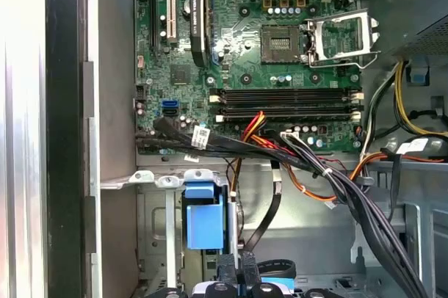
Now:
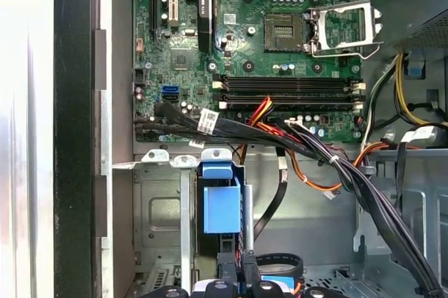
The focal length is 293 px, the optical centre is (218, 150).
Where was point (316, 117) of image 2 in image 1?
[313, 128]
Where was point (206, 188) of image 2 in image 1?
[189, 206]
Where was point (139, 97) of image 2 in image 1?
[140, 112]
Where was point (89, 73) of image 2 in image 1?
[77, 103]
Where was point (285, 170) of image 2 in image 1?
[279, 182]
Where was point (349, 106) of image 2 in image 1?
[347, 116]
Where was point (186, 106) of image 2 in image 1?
[185, 120]
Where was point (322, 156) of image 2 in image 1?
[315, 169]
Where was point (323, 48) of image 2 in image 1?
[320, 58]
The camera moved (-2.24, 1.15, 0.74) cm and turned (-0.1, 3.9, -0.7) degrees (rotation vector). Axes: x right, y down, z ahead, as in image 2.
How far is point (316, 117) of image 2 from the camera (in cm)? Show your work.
In image 1: (313, 128)
Lens distortion: small
Without the rotation = (313, 128) rotated by (0.1, -3.9, 0.7) degrees = (292, 129)
Shift in x = 292 - 316 = -24 px
Pixels from centre = 292 - 218 = 74 px
Depth = (focal length * move right - pixels from centre * move ahead) / shift = (293 * (-2.24) - 74 * 0.74) / (-24) = (-656.32 - 54.76) / (-24) = -711.08 / (-24) = 29.6 cm
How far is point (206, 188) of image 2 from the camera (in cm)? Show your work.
In image 1: (189, 206)
Lens distortion: small
Without the rotation = (189, 206) rotated by (0.1, -3.9, 0.7) degrees = (168, 205)
Shift in x = 168 - 206 = -38 px
Pixels from centre = 168 - 218 = -50 px
Depth = (focal length * move right - pixels from centre * move ahead) / shift = (293 * (-2.24) - (-50) * 0.74) / (-38) = (-656.32 - (-37)) / (-38) = -619.32 / (-38) = 16.3 cm
